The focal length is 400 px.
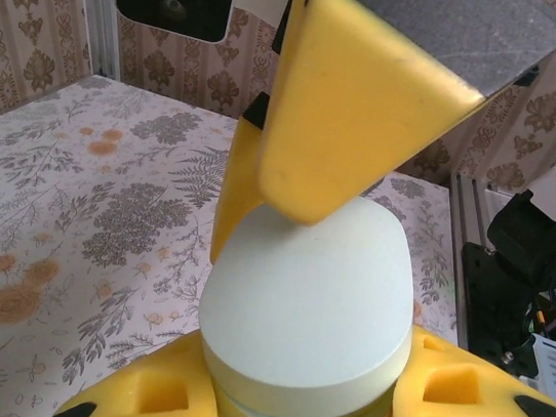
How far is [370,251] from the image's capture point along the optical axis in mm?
79

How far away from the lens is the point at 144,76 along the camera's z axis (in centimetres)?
84.2

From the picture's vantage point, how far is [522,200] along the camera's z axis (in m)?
0.403

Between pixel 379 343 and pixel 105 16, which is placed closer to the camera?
pixel 379 343

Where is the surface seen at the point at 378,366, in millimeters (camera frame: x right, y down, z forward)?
(16, 25, 62)

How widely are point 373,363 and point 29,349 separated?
1.250 feet

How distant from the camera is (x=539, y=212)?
1.280ft

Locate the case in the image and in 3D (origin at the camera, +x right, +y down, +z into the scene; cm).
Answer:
(308, 299), at (0.5, 1.6, 6.9)

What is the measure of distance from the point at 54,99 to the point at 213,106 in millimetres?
283

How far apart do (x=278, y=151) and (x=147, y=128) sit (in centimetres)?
64.8

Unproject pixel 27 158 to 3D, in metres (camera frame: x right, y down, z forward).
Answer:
(-0.340, -0.068, 0.553)

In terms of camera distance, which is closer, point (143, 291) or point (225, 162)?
point (143, 291)

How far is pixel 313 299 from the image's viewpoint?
0.227 ft

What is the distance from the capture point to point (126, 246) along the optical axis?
461 millimetres

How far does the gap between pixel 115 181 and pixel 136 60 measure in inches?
15.48

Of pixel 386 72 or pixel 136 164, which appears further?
pixel 136 164

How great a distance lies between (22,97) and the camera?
0.695m

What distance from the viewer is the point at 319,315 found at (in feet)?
0.218
